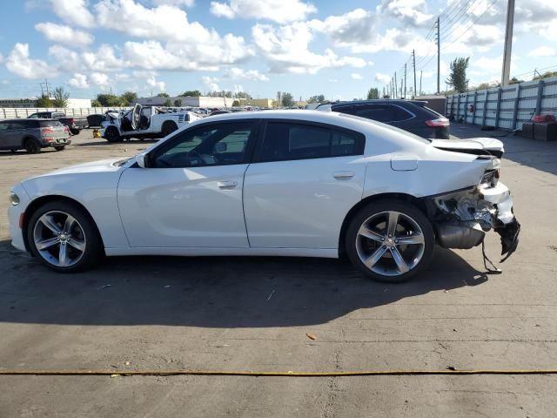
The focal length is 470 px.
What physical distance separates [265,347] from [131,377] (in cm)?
91

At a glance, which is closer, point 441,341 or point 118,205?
point 441,341

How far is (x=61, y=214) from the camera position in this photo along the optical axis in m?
4.89

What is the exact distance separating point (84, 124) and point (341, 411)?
4864cm

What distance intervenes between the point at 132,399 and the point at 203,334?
83cm

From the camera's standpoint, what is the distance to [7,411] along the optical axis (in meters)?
2.72

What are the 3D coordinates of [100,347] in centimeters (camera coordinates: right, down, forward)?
(-129, 100, 344)

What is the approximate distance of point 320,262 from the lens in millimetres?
4996

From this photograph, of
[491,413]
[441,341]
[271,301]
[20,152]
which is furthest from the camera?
[20,152]

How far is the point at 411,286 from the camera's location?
169 inches

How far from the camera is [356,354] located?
320 cm

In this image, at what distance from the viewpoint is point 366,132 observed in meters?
4.38

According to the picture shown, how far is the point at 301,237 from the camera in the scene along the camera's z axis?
14.5ft

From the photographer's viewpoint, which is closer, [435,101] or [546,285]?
[546,285]

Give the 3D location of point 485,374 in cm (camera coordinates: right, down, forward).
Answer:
(127, 102, 291)

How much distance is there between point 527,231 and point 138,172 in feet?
15.6

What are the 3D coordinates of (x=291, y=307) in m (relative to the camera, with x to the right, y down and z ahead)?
(0.11, 0.82, 3.95)

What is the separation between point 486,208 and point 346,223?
4.27 ft

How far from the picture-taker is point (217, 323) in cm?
374

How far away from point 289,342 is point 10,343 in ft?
6.81

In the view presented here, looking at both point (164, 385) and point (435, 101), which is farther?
point (435, 101)

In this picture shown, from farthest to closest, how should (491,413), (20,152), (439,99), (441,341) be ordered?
(439,99)
(20,152)
(441,341)
(491,413)

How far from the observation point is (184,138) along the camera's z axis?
4.64 meters
